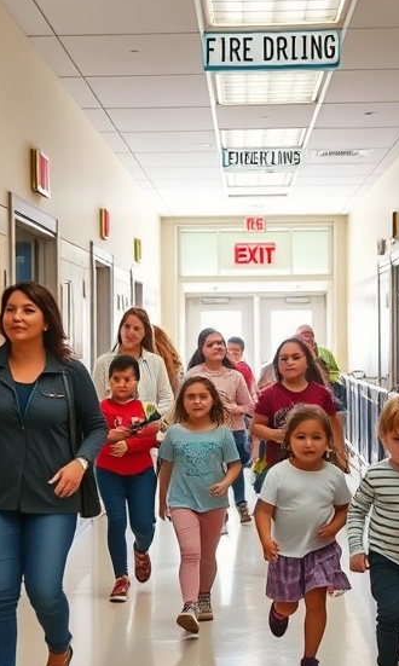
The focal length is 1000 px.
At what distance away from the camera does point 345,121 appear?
901 centimetres

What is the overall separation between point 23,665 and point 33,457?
1.21 metres

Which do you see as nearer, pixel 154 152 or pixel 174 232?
pixel 154 152

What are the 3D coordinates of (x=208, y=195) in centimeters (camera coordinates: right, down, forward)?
(12, -186, 1359)

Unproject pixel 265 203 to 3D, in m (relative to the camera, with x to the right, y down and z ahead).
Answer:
(0.95, -1.86, 14.43)

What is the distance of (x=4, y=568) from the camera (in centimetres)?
353

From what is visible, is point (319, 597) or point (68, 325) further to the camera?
point (68, 325)

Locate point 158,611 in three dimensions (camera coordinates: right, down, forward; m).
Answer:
(-0.21, 1.43, 5.14)

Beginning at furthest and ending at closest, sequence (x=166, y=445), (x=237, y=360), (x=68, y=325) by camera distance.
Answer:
(x=237, y=360) → (x=68, y=325) → (x=166, y=445)

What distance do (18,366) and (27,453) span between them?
334mm

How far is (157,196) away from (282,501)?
10.1 m

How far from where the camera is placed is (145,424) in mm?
5335

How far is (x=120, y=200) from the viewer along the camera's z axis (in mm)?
11007

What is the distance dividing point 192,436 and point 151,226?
387 inches

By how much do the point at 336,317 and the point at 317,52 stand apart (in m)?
10.2

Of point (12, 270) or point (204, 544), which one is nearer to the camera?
point (204, 544)

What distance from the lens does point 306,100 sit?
8.37 m

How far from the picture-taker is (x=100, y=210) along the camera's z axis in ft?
31.3

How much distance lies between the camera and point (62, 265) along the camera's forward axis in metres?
7.58

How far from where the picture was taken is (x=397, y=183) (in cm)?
1075

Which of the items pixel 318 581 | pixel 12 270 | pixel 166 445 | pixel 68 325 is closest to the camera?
pixel 318 581

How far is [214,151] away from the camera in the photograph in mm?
10407

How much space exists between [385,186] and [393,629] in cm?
868
